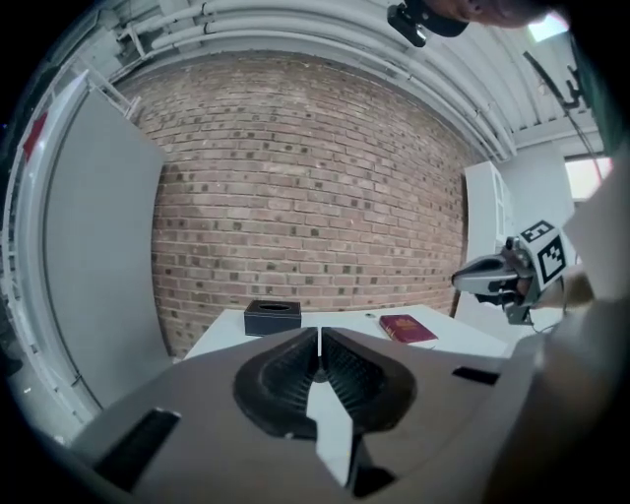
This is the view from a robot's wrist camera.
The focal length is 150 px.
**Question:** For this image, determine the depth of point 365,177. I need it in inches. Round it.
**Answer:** ~29in

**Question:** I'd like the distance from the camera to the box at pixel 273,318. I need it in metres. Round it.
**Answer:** ~0.48m

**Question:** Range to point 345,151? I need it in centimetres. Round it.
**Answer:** ~71cm

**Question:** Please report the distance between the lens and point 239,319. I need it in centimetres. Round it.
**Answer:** ~57cm

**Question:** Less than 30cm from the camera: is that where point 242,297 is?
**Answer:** No

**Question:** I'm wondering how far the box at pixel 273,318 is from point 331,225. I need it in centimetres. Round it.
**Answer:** ~49cm

